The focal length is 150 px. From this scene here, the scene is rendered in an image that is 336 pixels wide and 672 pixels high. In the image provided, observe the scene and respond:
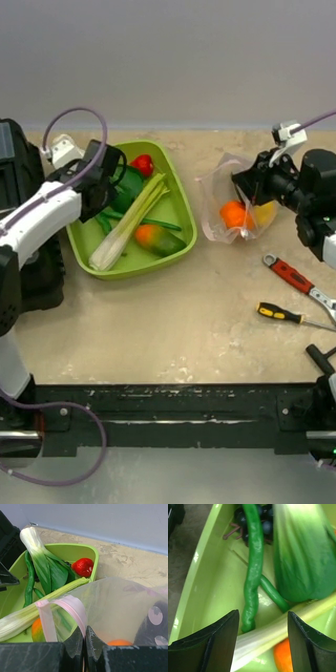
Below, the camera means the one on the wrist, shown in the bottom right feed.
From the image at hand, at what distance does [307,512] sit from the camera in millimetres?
156

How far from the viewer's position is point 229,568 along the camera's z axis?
255 millimetres

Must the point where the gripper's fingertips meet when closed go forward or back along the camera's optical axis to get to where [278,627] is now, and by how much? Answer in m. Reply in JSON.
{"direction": "forward", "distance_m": 0.069}

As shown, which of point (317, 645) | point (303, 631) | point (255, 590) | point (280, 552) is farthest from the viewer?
point (255, 590)

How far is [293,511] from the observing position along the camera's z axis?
6.16 inches

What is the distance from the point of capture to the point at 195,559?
0.560 feet

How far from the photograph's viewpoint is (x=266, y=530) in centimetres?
20.7

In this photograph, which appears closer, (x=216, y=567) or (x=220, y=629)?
(x=220, y=629)

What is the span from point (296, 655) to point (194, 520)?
0.237 metres

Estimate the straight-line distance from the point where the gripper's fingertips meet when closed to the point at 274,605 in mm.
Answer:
127

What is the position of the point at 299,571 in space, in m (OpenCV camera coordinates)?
(0.062, -0.022, 0.192)

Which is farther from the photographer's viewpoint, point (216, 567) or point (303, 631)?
point (216, 567)

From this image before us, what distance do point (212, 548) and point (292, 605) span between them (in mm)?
158

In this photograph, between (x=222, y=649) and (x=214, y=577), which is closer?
(x=222, y=649)

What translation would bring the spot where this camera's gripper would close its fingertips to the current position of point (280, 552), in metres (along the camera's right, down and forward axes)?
(0.026, -0.071, 0.047)

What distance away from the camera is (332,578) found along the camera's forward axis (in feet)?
0.682

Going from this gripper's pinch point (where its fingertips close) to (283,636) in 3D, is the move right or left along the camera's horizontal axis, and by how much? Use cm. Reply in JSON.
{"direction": "right", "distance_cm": 3.5}

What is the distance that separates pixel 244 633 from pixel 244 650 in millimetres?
44

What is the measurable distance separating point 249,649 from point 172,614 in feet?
0.443

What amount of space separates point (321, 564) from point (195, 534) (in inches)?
7.55

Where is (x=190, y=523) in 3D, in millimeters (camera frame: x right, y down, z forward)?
(-93, -97, 241)

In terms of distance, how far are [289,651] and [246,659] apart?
7.3cm

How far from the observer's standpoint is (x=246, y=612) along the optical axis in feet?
0.769

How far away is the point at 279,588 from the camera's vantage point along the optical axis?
0.811 ft

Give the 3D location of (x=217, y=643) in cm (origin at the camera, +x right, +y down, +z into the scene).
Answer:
(-1.9, 3.2, 9.0)

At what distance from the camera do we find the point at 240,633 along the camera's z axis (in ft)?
0.842

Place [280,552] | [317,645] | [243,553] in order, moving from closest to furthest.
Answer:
[317,645], [280,552], [243,553]
